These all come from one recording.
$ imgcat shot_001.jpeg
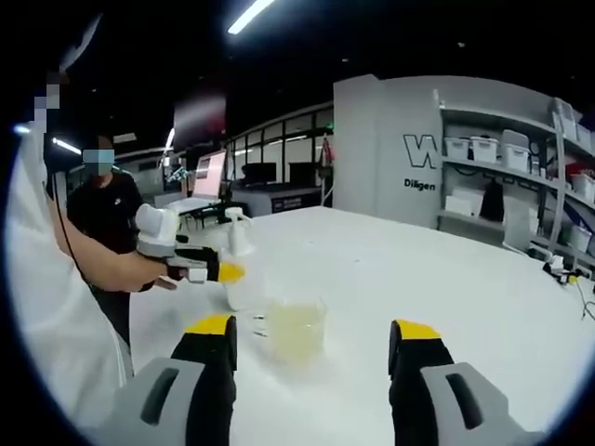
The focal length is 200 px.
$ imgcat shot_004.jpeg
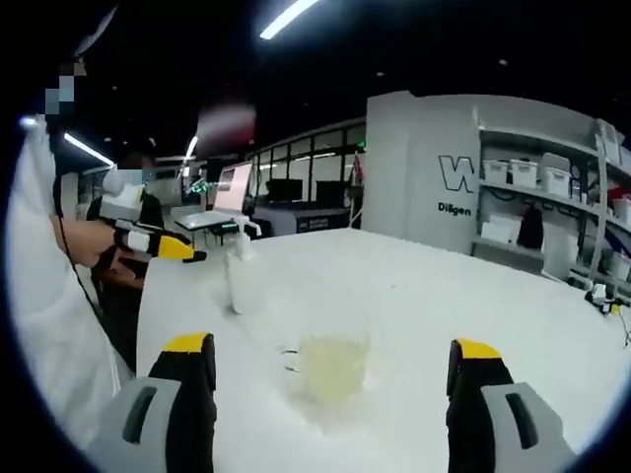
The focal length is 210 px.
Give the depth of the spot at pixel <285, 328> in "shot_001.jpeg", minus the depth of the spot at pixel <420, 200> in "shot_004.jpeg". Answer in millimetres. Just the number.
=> -2160
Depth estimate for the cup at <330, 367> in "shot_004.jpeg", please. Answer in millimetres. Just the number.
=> 193
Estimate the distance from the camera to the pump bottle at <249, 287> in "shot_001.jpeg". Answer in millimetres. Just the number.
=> 350
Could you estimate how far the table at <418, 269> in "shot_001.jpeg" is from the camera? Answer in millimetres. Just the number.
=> 501
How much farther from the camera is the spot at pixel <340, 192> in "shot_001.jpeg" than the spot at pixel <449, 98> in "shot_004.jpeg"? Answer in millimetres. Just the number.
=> 1176
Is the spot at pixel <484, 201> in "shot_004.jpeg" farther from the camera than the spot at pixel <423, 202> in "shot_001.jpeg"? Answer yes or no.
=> No
